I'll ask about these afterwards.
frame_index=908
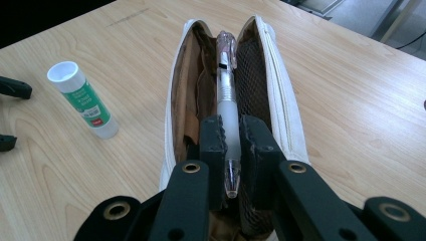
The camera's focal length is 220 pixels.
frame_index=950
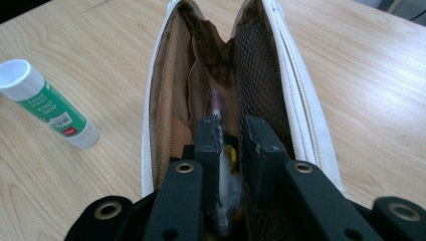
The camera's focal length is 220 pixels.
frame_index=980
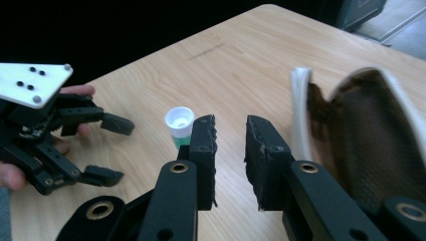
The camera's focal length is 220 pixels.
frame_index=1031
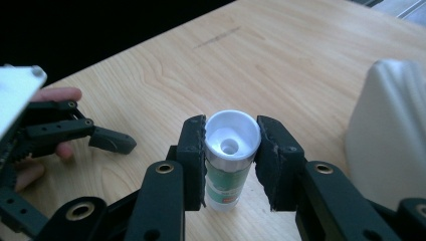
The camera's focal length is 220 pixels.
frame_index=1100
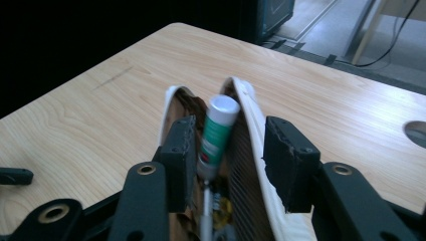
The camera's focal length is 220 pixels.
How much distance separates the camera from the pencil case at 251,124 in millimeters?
Approximately 169 millimeters.
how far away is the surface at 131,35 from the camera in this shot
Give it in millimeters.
Approximately 1011 millimeters.
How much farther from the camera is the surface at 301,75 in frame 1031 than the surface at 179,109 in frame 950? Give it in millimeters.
164 millimeters.
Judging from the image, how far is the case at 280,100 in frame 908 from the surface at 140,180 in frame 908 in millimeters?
Approximately 165 millimeters.
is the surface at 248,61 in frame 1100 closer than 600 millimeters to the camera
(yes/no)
Yes.
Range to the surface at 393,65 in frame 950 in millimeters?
Approximately 257 millimeters.
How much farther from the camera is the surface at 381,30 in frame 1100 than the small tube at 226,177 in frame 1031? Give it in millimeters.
1501 millimeters.
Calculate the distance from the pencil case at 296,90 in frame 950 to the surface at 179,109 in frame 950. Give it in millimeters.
Approximately 58 millimeters.
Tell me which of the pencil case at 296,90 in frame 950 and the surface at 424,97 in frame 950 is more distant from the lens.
The surface at 424,97 in frame 950.
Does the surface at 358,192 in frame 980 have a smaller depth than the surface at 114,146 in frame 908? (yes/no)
Yes.
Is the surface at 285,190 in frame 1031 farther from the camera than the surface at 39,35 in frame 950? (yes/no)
No.
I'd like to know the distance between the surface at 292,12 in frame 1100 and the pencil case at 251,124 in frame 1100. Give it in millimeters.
Approximately 1953 millimeters.
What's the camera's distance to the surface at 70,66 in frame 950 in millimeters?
Approximately 276 millimeters.
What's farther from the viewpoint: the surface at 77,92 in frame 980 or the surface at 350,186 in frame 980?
The surface at 77,92 in frame 980.
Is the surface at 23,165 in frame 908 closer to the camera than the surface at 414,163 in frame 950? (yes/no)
No.
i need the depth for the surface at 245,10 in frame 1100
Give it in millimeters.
Approximately 1295 millimeters.
